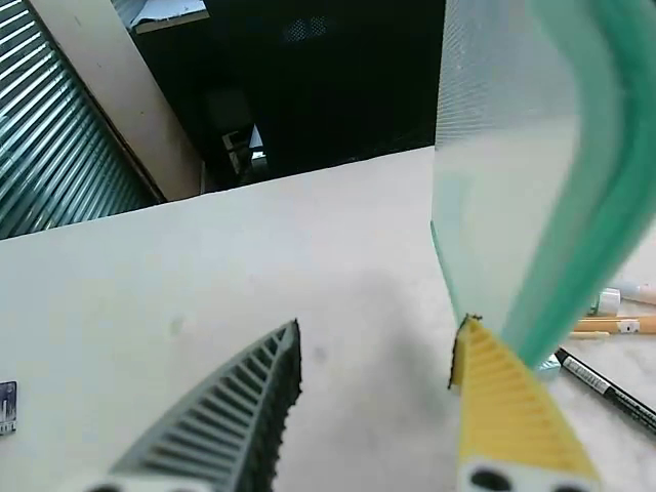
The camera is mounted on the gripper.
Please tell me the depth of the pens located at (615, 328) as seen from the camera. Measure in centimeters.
31.8
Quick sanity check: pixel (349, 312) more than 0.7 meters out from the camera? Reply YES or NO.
NO
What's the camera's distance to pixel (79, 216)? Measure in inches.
35.7
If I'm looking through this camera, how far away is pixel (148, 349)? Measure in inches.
15.1
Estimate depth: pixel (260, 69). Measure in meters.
0.635
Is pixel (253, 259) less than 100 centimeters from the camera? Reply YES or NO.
YES
